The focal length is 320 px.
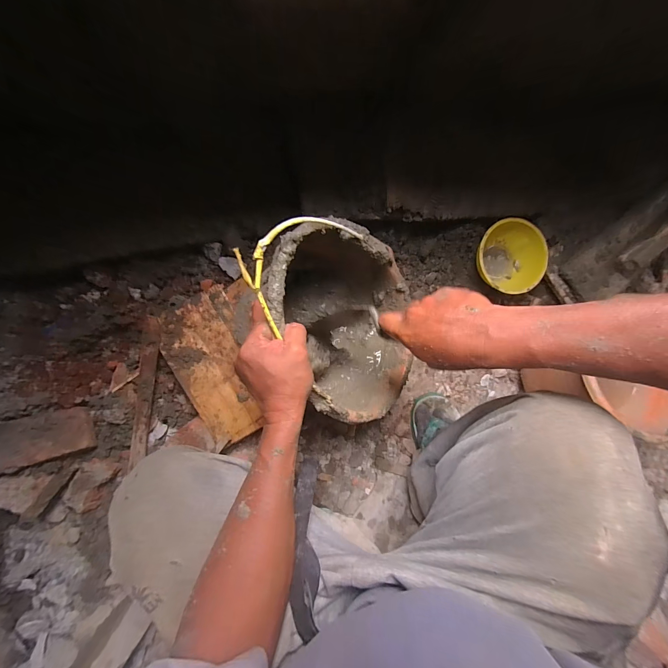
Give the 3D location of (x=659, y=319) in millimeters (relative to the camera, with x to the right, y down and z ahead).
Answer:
(218, -10, 218)

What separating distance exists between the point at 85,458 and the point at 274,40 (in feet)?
2.365

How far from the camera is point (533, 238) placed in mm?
633

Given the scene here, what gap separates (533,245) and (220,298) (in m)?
0.606

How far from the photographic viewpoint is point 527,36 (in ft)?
1.703

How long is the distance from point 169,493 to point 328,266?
0.367m

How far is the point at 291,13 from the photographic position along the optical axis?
422 millimetres

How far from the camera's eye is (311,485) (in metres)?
0.423

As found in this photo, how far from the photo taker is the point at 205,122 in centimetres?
49.4

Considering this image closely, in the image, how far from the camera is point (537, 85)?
1.892ft

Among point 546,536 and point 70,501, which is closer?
point 546,536

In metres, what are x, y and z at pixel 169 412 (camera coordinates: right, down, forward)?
(-0.302, 0.145, 0.598)

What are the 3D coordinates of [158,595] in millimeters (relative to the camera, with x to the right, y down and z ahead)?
(-167, 250, 310)

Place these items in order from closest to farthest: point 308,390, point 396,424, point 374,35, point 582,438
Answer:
point 582,438 → point 308,390 → point 374,35 → point 396,424

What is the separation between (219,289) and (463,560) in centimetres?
51.9

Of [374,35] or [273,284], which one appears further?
[374,35]

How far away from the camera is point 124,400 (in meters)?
0.572

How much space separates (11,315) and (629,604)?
0.829 metres

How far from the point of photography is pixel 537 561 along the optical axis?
26.5cm

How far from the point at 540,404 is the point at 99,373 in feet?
2.175

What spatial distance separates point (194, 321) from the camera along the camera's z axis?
0.575m

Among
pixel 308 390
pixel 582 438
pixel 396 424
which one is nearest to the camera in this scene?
pixel 582 438

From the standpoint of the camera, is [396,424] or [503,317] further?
[396,424]
